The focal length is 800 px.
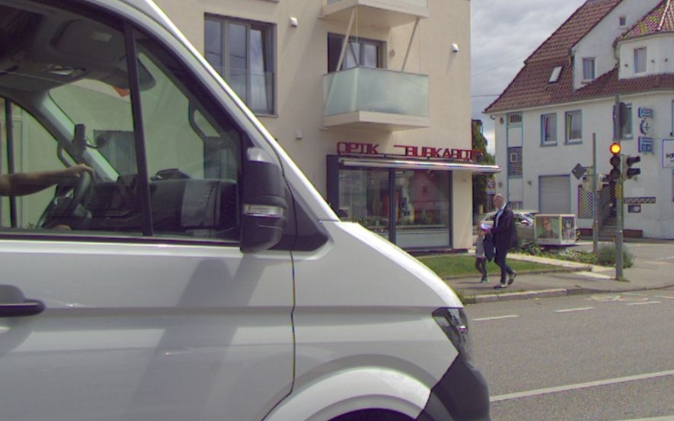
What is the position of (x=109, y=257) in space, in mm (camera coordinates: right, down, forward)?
(-663, 130, 2317)

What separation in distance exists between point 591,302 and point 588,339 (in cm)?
426

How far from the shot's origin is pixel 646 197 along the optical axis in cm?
4166

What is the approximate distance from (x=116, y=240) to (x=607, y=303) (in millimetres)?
12459

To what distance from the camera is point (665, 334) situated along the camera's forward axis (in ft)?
32.7

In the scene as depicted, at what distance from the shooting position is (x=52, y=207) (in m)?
2.26

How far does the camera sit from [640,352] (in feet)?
28.5

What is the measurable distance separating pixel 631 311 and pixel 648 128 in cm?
3183

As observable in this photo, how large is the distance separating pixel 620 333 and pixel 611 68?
36.7 metres

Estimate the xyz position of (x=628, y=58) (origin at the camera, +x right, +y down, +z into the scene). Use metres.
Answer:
(15.38, -7.77, 42.82)

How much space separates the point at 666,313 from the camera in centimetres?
1205

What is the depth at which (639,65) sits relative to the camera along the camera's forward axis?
42342mm

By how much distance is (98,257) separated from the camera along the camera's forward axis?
2.30 meters

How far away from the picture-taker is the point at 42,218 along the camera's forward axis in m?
2.32

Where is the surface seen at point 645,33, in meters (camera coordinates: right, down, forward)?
(15.95, -8.86, 41.94)

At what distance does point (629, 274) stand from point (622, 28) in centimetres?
2745

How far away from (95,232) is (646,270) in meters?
19.6

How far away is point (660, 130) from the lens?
41233mm
